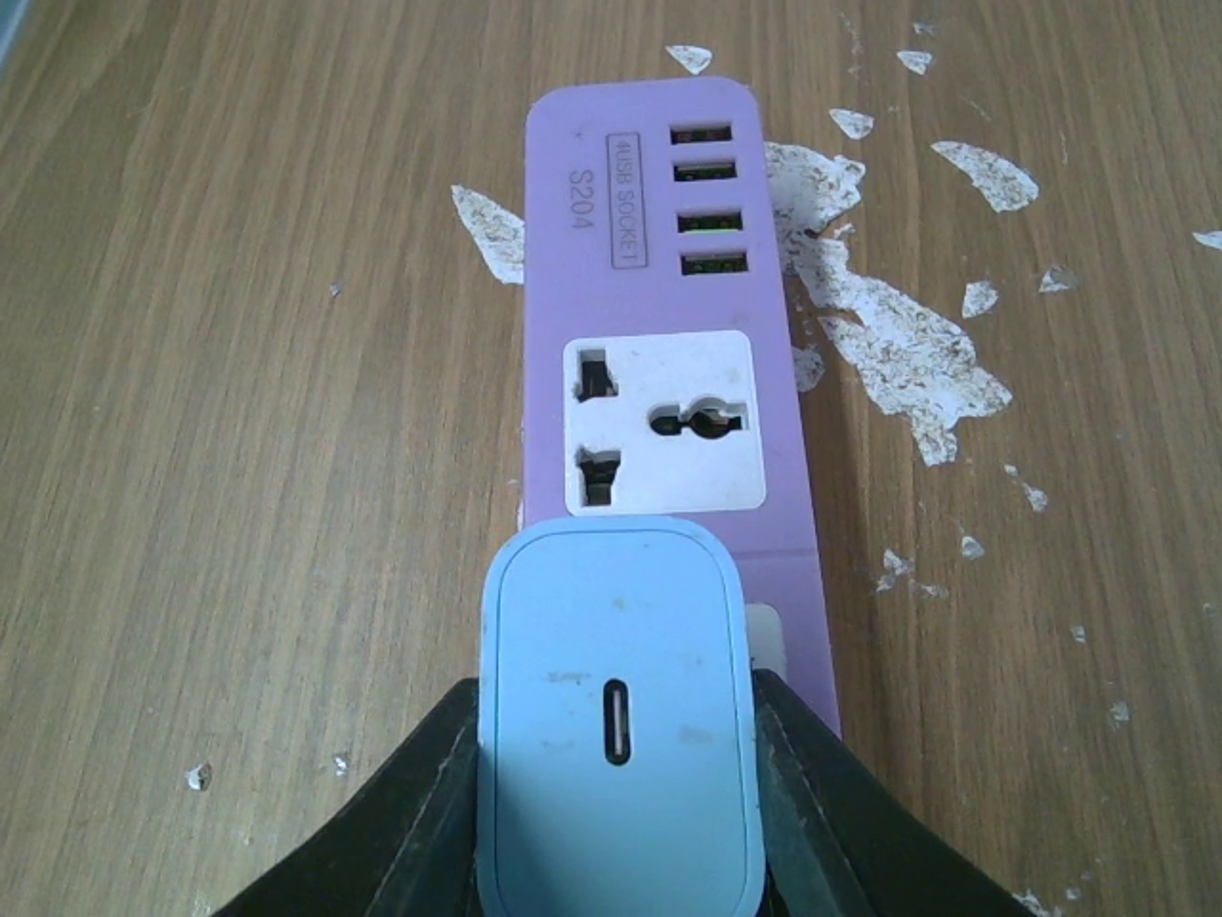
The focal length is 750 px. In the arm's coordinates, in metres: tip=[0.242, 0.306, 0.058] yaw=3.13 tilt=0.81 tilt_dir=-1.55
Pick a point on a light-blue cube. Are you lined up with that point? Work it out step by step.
Light-blue cube: pixel (617, 736)
Spot straight below the gripper: (617, 718)
Offset right in the picture ~ 0.001 m
Offset up in the picture ~ -0.002 m
Picture right, in the arm's axes = (cos(yaw), sin(yaw)) = (cos(3.13), sin(3.13)) = (-1.000, 0.012)
Picture up, in the arm's axes = (-sin(yaw), cos(yaw)) = (-0.012, -1.000)
Move = offset right * picture right + offset up * picture up = 0.001 * (-1.000, 0.012) + (-0.002) * (-0.012, -1.000) = (-0.001, 0.002) m
Goal = tip + move = (0.242, 0.306) + (-0.001, 0.002) = (0.241, 0.308) m
Length of the move = sqrt((-0.001)**2 + 0.002**2) = 0.002 m
Lined up (within 0.02 m)? 0.002 < 0.02, so yes
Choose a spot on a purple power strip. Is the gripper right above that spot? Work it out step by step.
Purple power strip: pixel (659, 363)
Spot straight below the gripper: (617, 718)
Offset right in the picture ~ 0.007 m
Offset up in the picture ~ 0.060 m
Picture right, in the arm's axes = (cos(yaw), sin(yaw)) = (cos(3.13), sin(3.13)) = (-1.000, 0.012)
Picture up, in the arm's axes = (-sin(yaw), cos(yaw)) = (-0.012, -1.000)
Move = offset right * picture right + offset up * picture up = 0.007 * (-1.000, 0.012) + 0.060 * (-0.012, -1.000) = (-0.008, -0.060) m
Goal = tip + move = (0.242, 0.306) + (-0.008, -0.060) = (0.234, 0.246) m
Length of the move = sqrt((-0.008)**2 + (-0.060)**2) = 0.061 m
Lined up (within 0.02 m)? 0.061 >= 0.02, so no
